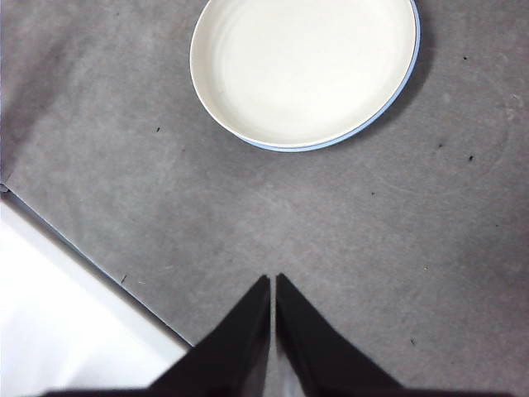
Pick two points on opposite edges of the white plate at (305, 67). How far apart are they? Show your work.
True size ≈ 19.6 cm
Edges: (191, 76), (410, 76)
Apparent size = 410 − 191 = 219 px
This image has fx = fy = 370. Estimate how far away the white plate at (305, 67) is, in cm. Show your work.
Depth = focal length × true size / apparent size = 370 × 19.6 / 219 = 33.1 cm
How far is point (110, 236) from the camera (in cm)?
38.4
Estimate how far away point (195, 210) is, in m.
0.36
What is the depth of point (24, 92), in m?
0.48
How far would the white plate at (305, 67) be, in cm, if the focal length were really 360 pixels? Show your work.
Depth = focal length × true size / apparent size = 360 × 19.6 / 219 = 32.2 cm
